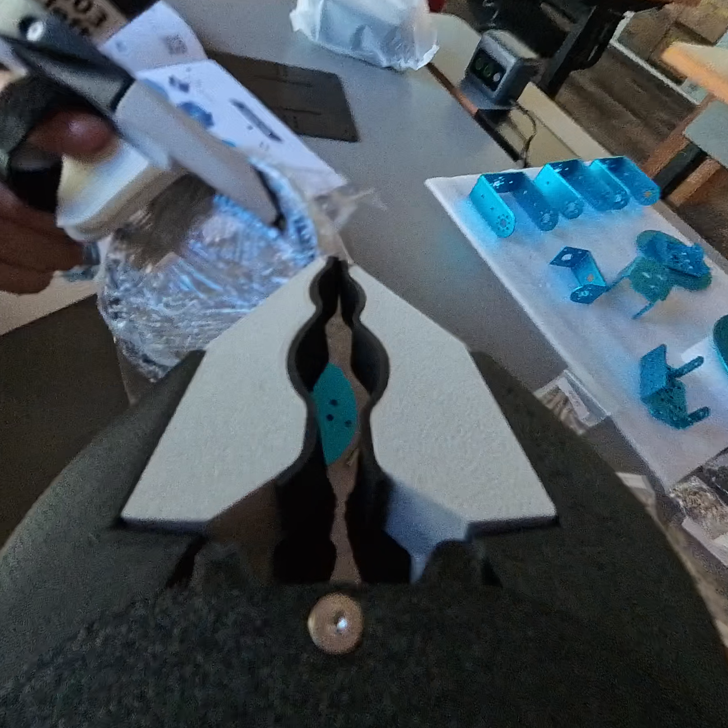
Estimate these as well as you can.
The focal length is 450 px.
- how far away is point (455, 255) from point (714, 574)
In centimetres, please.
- It's about 26.7 centimetres.
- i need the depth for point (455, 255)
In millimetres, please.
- About 380 millimetres.
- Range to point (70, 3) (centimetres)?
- Estimated at 18.3 centimetres.
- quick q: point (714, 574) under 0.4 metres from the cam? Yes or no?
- Yes.
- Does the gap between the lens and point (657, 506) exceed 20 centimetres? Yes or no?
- Yes.
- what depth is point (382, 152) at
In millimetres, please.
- Depth: 429 millimetres.
